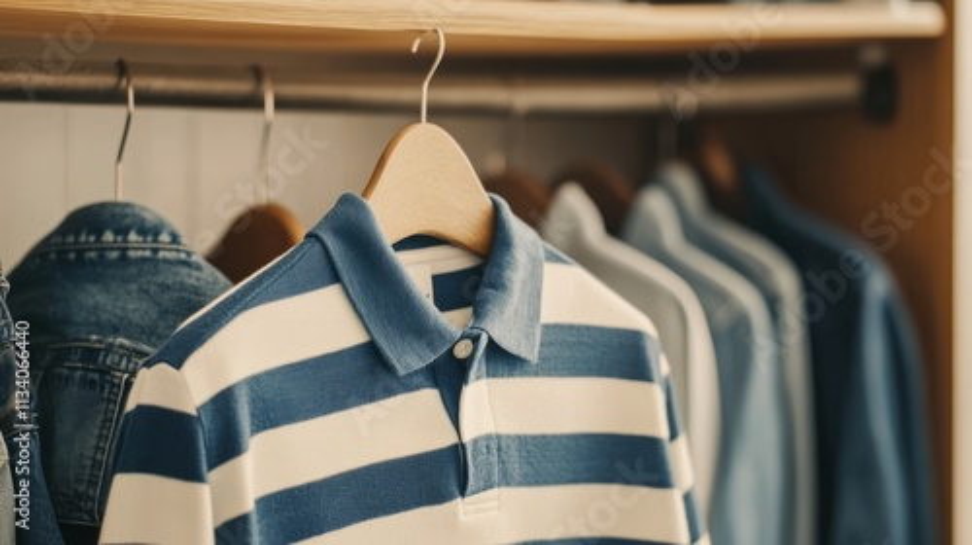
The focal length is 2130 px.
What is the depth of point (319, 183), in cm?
212.6
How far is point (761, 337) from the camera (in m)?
1.931
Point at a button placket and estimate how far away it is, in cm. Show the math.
Location: (477, 431)
Endpoints: (477, 333), (483, 512)
Span in pixels = sqrt((483 - 477)^2 + (512 - 333)^2) = 179 px
Physical span: about 13.5 cm
Distance = focal length * physical span / span in pixels = 2130 * 13.5 / 179 = 160.6 cm
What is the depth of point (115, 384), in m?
1.587
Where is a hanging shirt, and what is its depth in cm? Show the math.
Location: (661, 308)
Endpoints: (568, 183), (708, 510)
Span in pixels = sqrt((708 - 568)^2 + (510 - 183)^2) = 356 px
Physical span: about 31.7 cm
Distance = focal length * physical span / span in pixels = 2130 * 31.7 / 356 = 189.7 cm
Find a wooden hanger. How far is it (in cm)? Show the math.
Location: (430, 185)
Endpoints: (413, 45), (450, 242)
Span in pixels = sqrt((450 - 413)^2 + (242 - 45)^2) = 200 px
Physical span: about 15.3 cm
Distance = focal length * physical span / span in pixels = 2130 * 15.3 / 200 = 162.9 cm
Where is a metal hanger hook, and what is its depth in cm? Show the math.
Location: (127, 125)
Endpoints: (119, 199), (127, 63)
Span in pixels = sqrt((127 - 119)^2 + (199 - 63)^2) = 136 px
Physical span: about 10.8 cm
Distance = focal length * physical span / span in pixels = 2130 * 10.8 / 136 = 169.1 cm
